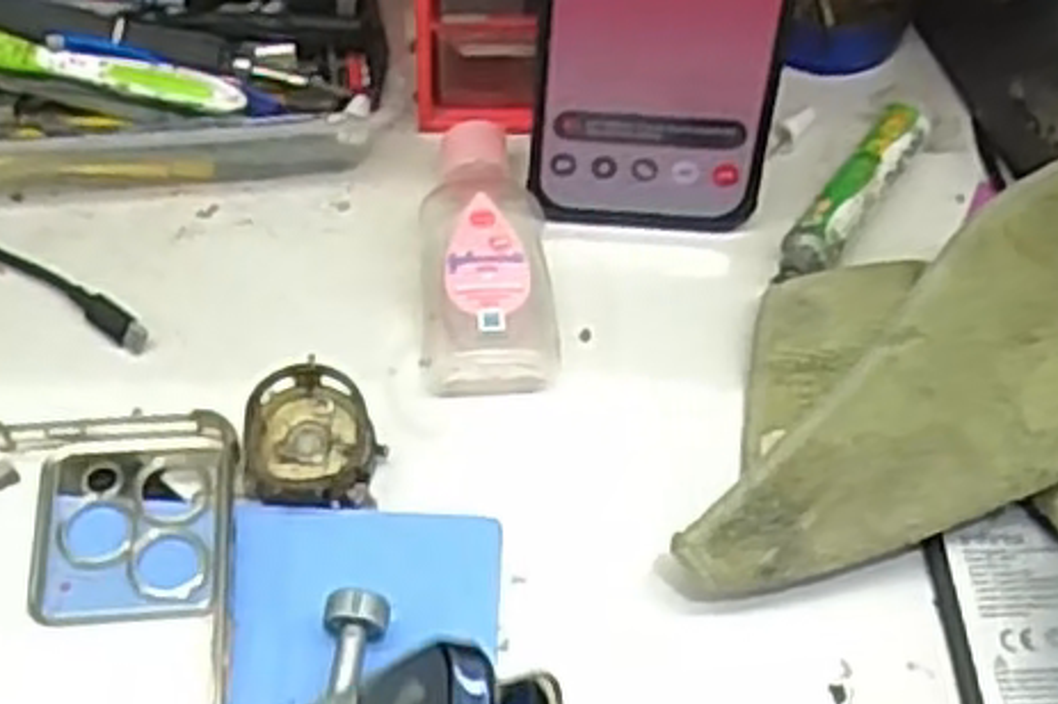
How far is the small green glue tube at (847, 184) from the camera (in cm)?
47.0
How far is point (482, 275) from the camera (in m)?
0.44
